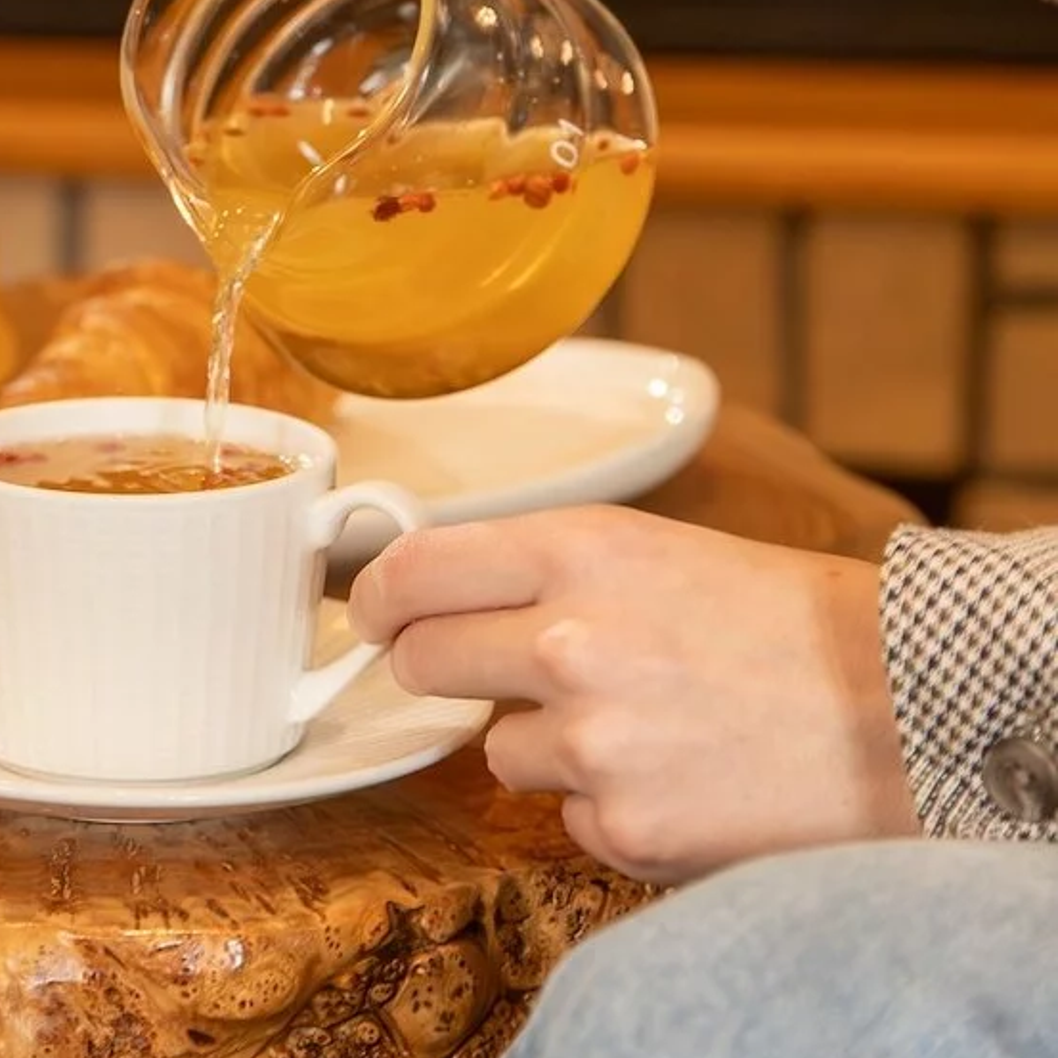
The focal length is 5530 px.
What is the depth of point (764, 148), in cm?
204.6
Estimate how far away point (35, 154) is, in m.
2.074
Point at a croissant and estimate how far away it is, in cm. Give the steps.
Pixel: (157, 349)
Endpoints: (46, 337), (337, 395)
Size in pixels = √((337 - 46)² + (395 - 337)²) = 297 px
Real size ≈ 7.4 cm
Depth = focal length × real size / size in pixels = 5530 × 7.4 / 297 = 137.8 cm
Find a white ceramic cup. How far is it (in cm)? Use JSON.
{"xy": [146, 597], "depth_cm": 114.9}
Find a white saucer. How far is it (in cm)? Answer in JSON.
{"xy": [412, 444], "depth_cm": 136.4}
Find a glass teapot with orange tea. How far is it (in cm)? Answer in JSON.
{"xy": [389, 132], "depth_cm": 125.4}
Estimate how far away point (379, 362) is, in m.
1.292
